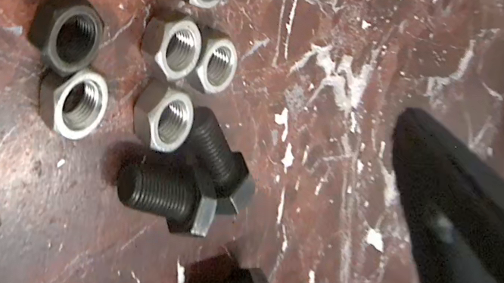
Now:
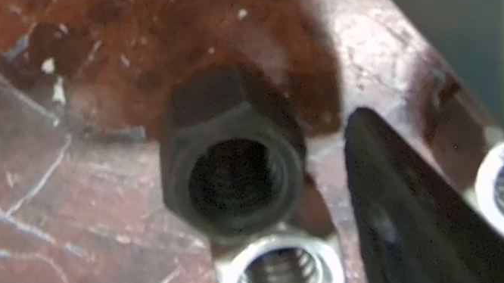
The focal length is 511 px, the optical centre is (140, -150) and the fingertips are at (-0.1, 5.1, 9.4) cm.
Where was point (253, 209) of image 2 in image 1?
[81, 57]
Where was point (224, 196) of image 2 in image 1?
[71, 47]
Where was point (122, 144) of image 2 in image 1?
[9, 36]
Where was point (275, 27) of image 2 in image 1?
out of view
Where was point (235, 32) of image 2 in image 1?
out of view
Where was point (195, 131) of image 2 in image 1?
[63, 11]
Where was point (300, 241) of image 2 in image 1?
[95, 78]
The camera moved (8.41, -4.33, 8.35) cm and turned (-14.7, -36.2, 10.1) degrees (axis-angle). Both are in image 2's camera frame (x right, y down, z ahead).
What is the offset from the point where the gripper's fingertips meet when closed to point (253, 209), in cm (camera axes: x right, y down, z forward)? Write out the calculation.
Match in image 1: (81, 57)
Lens distortion: small
Corrected for the turn = (81, 57) rotated by (14.7, 36.2, -10.1) degrees = (453, -91)
Shift in y = -91 - 209 = -300 px
Pixels from centre = -91 - (-150) = 59 px
Depth = (focal length × move down - pixels from centre × move ahead) / shift = (511 × (-4.33) - 59 × 8.35) / (-300) = (-2212.63 - 492.65) / (-300) = -2705.28 / (-300) = 9.0 cm
Right of the camera ≈ 2.0 cm
Down from the camera ≈ 5.9 cm
From the fingertips = (right, down, depth) - fingertips = (2.0, 5.9, 9.0) - (-0.1, 5.1, 9.4) = (2.1, 0.8, -0.4) cm
If I closed now, would that point be between the fingertips? maybe
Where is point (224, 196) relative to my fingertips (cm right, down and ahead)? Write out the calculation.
Match in image 1: (71, 47)
Lens distortion: small
Corrected for the turn = (71, 47) rotated by (14.7, 36.2, -10.1) degrees = (440, -101)
Shift in y = -101 - 196 = -297 px
Pixels from centre = -101 - (-150) = 49 px
Depth = (focal length × move down - pixels from centre × move ahead) / shift = (511 × (-4.33) - 49 × 8.35) / (-297) = (-2212.63 - 409.15) / (-297) = -2621.78 / (-297) = 8.8 cm
Right of the camera ≈ 1.4 cm
Down from the camera ≈ 5.6 cm
From the fingertips = (right, down, depth) - fingertips = (1.4, 5.6, 8.8) - (-0.1, 5.1, 9.4) = (1.5, 0.5, -0.6) cm
If I closed now, would that point be between the fingertips? yes
